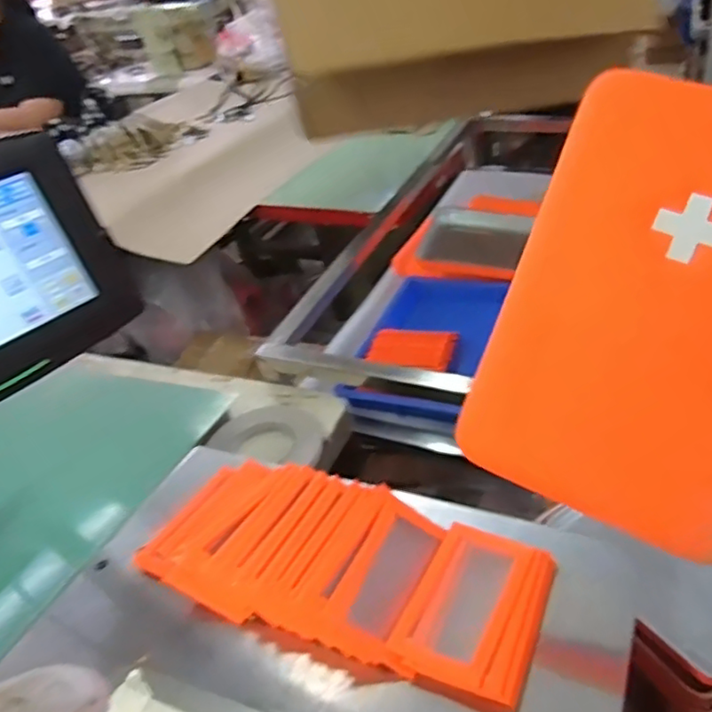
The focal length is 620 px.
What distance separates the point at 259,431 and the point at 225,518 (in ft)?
0.895

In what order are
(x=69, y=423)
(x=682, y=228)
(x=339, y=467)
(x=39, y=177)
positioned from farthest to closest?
(x=339, y=467), (x=69, y=423), (x=39, y=177), (x=682, y=228)

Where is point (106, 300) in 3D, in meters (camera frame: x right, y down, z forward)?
(-0.171, -0.038, 0.463)

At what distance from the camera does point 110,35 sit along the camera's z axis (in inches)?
91.95

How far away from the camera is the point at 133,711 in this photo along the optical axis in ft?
1.327

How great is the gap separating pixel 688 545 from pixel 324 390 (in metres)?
0.555

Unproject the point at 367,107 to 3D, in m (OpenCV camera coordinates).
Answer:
(0.020, -0.351, 0.892)

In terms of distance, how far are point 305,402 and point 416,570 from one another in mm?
397

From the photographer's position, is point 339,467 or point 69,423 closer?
point 69,423

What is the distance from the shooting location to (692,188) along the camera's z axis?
12.89 inches

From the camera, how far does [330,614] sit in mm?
401

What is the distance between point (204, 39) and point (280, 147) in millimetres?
837

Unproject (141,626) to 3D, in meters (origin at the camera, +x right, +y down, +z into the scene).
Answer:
(-0.214, 0.276, 0.668)

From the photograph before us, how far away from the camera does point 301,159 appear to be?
1597 millimetres

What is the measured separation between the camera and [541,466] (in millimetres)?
350

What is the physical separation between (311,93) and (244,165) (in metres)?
0.701

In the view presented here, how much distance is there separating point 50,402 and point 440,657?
0.612 meters

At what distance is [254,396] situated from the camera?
32.30 inches

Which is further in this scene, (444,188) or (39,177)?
(444,188)

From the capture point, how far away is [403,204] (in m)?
1.121

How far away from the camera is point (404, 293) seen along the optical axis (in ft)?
3.237

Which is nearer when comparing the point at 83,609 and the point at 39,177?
the point at 39,177

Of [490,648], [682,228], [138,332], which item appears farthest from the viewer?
[138,332]
